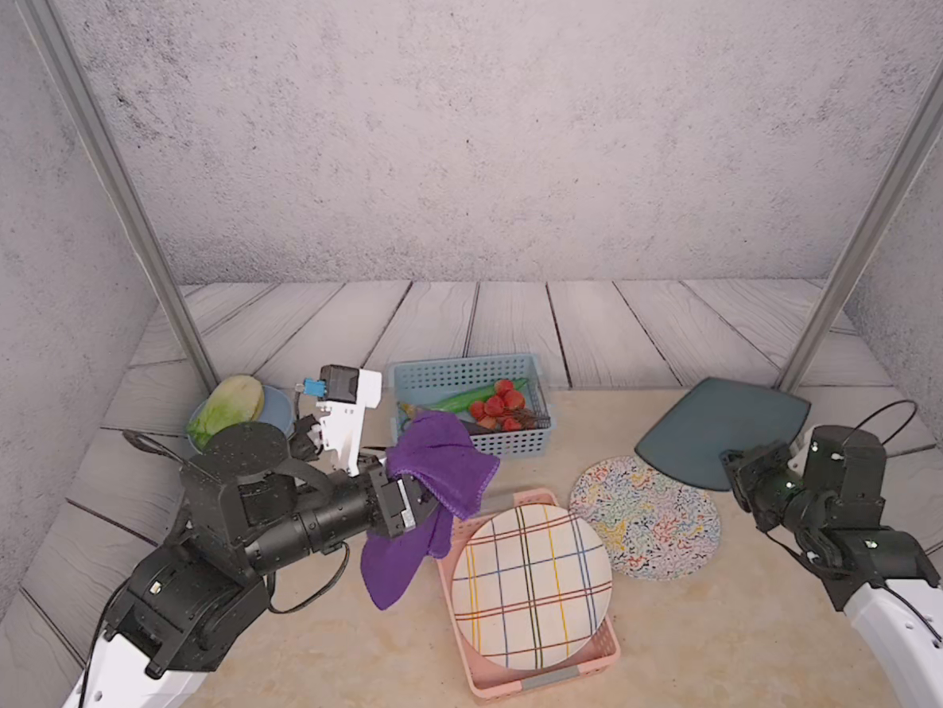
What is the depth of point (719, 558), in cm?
97.5
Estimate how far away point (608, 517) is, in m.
1.03
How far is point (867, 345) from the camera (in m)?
1.02
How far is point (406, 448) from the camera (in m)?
0.49
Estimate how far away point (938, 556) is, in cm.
87.8
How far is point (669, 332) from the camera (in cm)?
116.8
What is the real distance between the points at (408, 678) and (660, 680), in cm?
36.3
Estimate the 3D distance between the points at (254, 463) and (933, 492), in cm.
94.0
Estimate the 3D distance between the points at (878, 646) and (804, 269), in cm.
78.0
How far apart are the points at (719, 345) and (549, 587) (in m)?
0.63
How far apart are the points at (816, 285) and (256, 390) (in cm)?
106.5
